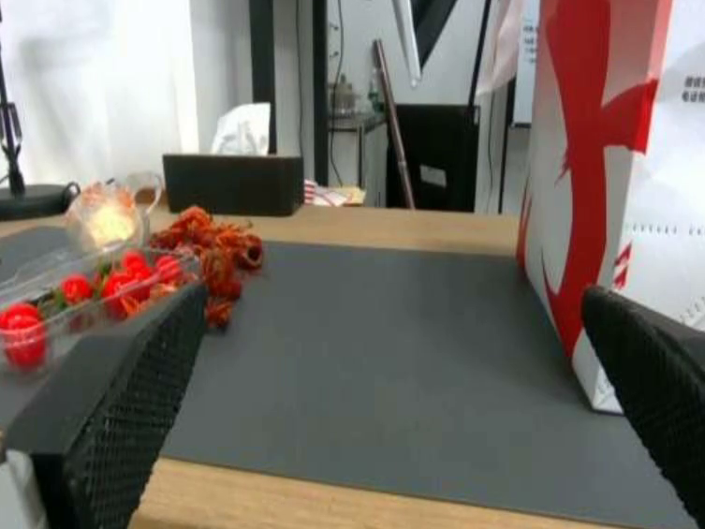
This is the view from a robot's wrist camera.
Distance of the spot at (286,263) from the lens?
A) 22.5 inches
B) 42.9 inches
A
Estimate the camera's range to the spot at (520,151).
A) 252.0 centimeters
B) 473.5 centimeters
A
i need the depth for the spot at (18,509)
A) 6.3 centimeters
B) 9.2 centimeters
A
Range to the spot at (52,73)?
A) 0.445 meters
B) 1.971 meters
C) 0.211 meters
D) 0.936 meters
D
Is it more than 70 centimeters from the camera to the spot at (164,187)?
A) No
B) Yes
B
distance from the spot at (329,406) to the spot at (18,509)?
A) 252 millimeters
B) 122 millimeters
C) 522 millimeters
A
